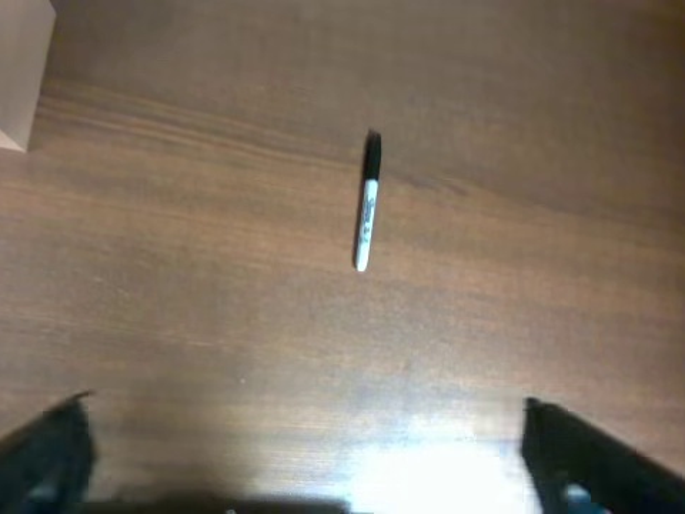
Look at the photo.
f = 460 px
The range from the camera to the black marker at pixel column 368, row 203 is 17.5 in.
The spot at pixel column 431, row 97 sits 19.3 in from the camera.
Of the spot at pixel column 27, row 257 and the spot at pixel column 434, row 301, the more distant from the viewpoint is the spot at pixel column 434, row 301.
The spot at pixel column 174, row 153 lies at roughly 16.2 in from the camera.
Seen from the camera, the spot at pixel column 648, row 246 lies at a depth of 21.2 in.
The estimated depth of the spot at pixel column 507, row 303 from the camera is 18.9 in.
